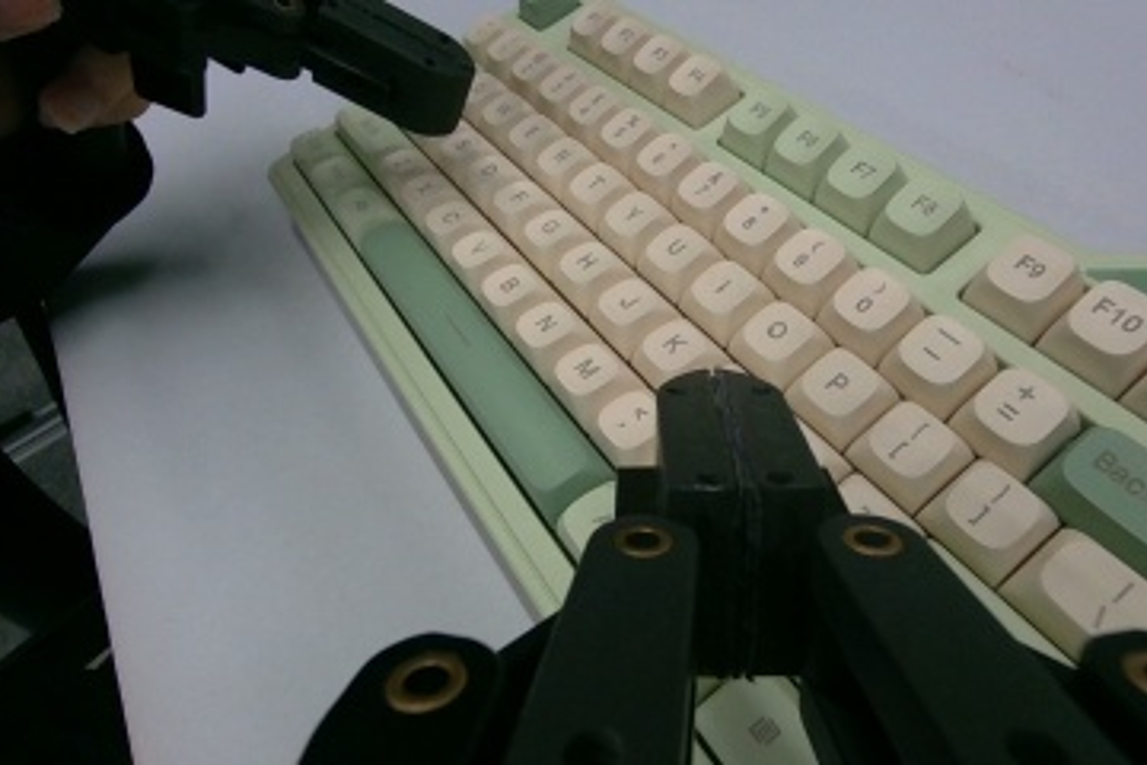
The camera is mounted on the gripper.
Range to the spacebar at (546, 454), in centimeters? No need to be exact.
15 centimeters
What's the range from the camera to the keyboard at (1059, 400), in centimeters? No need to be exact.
13 centimeters
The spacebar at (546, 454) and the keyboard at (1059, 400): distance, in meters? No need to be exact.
0.10 meters
